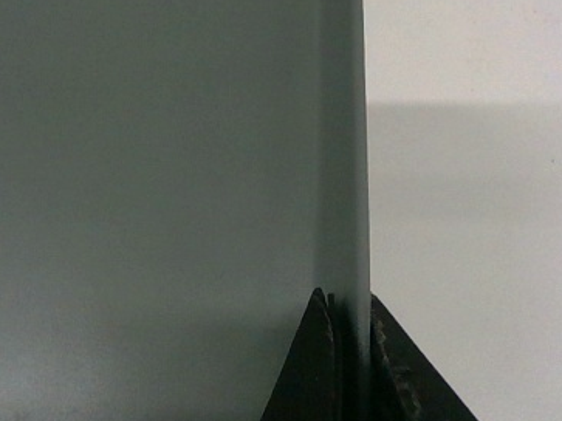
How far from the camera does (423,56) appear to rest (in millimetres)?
278

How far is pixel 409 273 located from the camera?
0.223 meters

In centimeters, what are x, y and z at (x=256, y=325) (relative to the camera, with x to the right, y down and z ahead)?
(-0.4, 2.0, 10.8)

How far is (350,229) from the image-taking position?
0.319 feet

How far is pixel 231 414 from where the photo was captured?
10.3 centimetres

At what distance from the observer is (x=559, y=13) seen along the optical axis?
0.286 m

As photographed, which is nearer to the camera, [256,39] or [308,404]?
[308,404]

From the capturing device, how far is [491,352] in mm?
207

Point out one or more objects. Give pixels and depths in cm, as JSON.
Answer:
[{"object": "checkout", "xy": [503, 175], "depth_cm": 24.2}]

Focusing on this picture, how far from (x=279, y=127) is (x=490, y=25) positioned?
0.203m

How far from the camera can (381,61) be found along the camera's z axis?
0.278 meters

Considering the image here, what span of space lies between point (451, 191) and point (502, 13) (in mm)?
107

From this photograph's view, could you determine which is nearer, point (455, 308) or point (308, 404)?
point (308, 404)

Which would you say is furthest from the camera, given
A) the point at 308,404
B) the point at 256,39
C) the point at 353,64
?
the point at 256,39

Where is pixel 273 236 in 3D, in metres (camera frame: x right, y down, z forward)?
(-0.001, 0.005, 0.114)

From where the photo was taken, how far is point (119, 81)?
0.427ft

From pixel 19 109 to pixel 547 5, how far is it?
254mm
